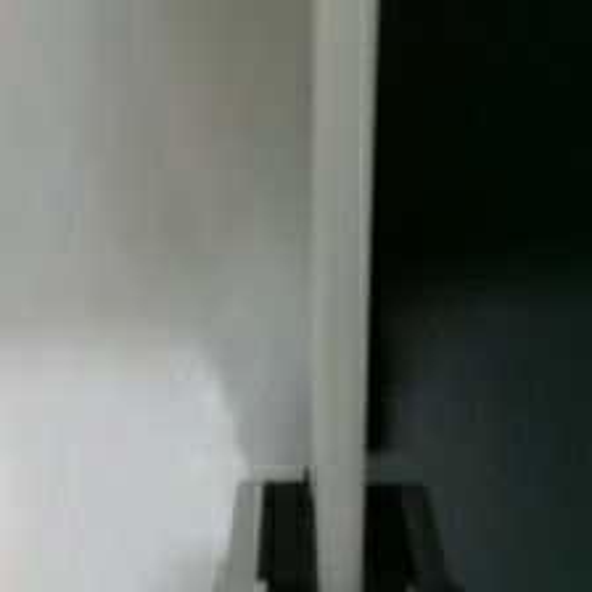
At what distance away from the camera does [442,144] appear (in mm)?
81

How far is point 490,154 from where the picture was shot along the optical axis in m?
0.082

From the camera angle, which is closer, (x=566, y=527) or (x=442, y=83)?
(x=442, y=83)

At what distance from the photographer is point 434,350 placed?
0.295ft

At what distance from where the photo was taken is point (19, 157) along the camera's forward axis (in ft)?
0.224

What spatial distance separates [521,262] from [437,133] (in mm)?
24

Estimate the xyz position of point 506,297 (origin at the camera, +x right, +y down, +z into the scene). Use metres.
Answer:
(0.043, 0.001, 0.088)

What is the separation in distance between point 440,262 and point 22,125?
7.7cm

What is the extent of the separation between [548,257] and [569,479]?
3.3cm

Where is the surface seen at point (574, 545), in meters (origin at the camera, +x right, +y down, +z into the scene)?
(0.066, 0.035, 0.101)

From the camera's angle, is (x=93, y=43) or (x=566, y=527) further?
(x=566, y=527)

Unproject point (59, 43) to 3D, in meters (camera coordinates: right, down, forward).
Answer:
(-0.037, -0.022, 0.065)

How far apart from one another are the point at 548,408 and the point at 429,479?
27 millimetres

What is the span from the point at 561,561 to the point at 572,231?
0.156ft

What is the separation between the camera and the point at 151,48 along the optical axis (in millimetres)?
66

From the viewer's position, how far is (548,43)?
78 millimetres

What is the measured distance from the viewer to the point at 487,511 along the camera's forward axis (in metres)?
0.098

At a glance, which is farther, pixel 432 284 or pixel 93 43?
pixel 432 284

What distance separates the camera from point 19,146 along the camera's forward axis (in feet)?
0.223

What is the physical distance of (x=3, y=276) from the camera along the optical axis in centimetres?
7.2

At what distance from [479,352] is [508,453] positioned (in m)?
0.017
